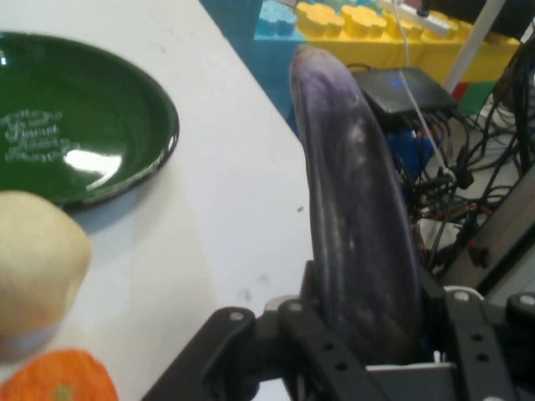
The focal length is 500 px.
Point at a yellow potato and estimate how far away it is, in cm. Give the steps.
Pixel: (33, 260)
Edge pixels: (45, 200), (45, 327)
Size in pixels = 327 - 200 = 127 px
Actual size ≈ 6.8 cm
Distance = focal length × actual size / size in pixels = 500 × 6.8 / 127 = 26.8 cm
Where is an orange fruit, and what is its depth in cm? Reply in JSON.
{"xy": [58, 380], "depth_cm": 22.0}
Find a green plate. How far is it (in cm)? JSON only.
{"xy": [125, 163], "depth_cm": 40.3}
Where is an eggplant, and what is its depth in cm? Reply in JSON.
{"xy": [354, 209], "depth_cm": 16.0}
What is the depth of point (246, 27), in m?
1.18
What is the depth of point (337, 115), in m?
0.17
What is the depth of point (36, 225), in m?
0.26
